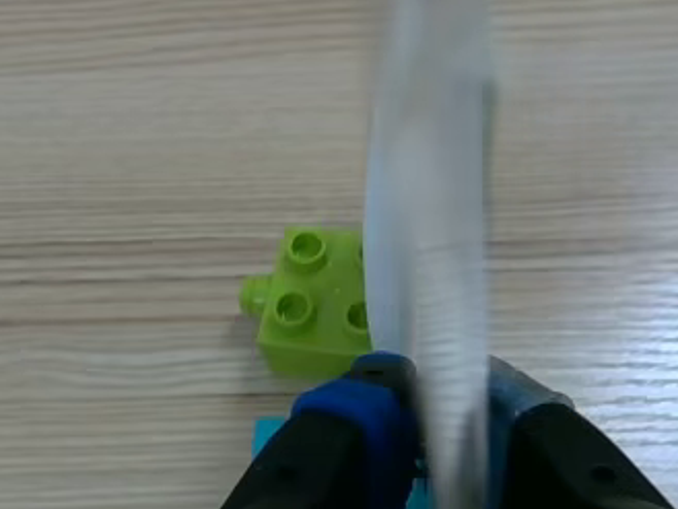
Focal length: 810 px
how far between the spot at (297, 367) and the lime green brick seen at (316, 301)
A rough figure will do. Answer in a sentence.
As the crow flies, the spot at (297, 367) to the lime green brick seen at (316, 301) is 17 mm.
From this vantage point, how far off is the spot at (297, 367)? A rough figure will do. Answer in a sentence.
The spot at (297, 367) appears at a camera distance of 192 mm.
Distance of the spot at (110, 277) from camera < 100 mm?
no
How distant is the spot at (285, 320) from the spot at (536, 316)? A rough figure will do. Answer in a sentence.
The segment joining the spot at (536, 316) and the spot at (285, 320) has a length of 63 mm.
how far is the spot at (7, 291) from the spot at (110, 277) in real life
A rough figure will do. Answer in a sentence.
The segment joining the spot at (110, 277) and the spot at (7, 291) has a length of 28 mm.
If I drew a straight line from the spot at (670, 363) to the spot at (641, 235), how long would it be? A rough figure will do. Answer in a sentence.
The estimated distance from the spot at (641, 235) to the spot at (670, 363) is 35 mm.
